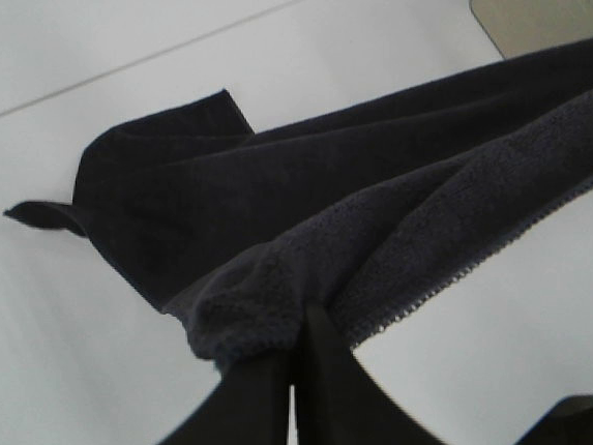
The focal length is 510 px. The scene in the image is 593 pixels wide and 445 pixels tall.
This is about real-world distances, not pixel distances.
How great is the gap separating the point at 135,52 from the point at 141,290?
0.910 feet

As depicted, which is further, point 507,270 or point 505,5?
point 505,5

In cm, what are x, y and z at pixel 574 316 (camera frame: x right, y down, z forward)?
(30.9, 10.4, 57.9)

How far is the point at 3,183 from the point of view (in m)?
0.496

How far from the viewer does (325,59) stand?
632mm

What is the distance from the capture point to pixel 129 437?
17.51 inches

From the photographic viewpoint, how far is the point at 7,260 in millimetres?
472

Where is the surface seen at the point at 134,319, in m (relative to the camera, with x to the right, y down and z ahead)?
(-0.151, 0.090, 0.478)

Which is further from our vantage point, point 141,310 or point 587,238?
point 587,238

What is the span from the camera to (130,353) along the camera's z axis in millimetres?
467

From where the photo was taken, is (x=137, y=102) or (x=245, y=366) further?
(x=137, y=102)

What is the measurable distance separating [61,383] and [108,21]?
15.59 inches

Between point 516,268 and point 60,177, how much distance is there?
0.500m

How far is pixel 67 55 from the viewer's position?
1.832 feet

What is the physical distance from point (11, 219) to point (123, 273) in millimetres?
119

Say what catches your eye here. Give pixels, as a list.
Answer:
- towel (303, 200)

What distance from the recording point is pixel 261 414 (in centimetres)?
7.5

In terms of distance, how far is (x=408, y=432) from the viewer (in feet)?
0.232
